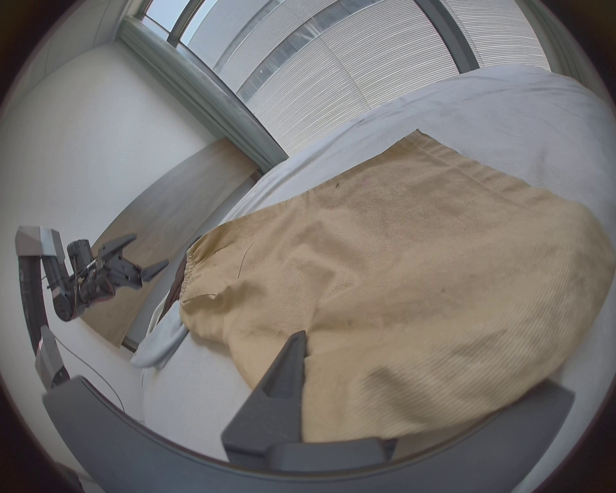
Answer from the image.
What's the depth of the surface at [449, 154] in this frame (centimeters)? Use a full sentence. From the viewpoint of this photo, the surface at [449, 154] is 11.1cm away.
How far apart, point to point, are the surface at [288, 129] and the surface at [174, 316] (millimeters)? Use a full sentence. The segment joining the surface at [288, 129] and the surface at [174, 316] has a length of 1287mm.
